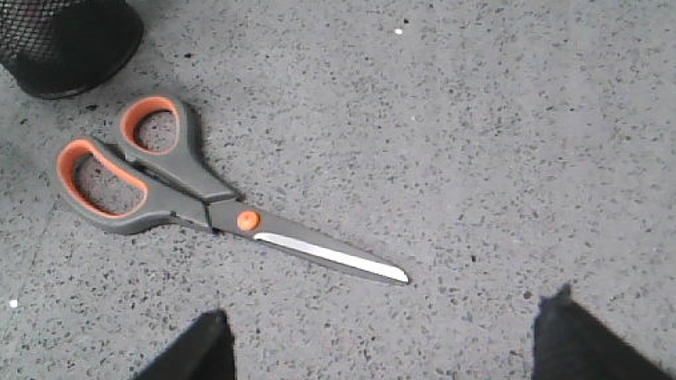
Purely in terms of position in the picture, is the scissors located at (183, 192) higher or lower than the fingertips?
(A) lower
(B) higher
(B) higher
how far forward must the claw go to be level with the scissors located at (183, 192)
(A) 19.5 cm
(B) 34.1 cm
(A) 19.5 cm
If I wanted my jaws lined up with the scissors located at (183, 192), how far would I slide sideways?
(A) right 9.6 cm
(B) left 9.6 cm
(B) left 9.6 cm
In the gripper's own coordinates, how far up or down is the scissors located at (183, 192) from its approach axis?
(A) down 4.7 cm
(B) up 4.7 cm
(A) down 4.7 cm
